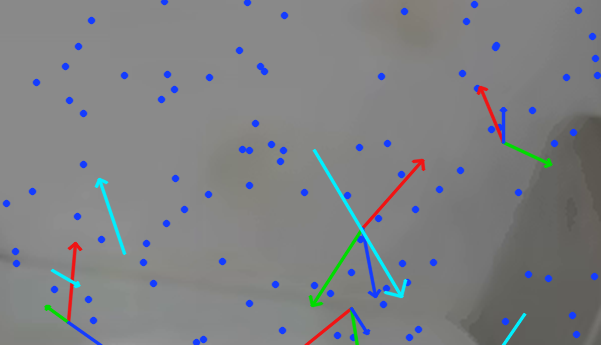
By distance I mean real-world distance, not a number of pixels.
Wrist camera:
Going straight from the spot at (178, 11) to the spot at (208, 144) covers fourteen centimetres.
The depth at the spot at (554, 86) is seventy-seven centimetres.
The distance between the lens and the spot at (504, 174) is seventy-seven centimetres.
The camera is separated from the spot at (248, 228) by seventy-three centimetres.
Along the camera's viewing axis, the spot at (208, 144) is seventy-two centimetres out.
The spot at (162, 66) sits seventy centimetres from the camera.
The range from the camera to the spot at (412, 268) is seventy-seven centimetres.
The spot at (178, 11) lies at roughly seventy centimetres from the camera.
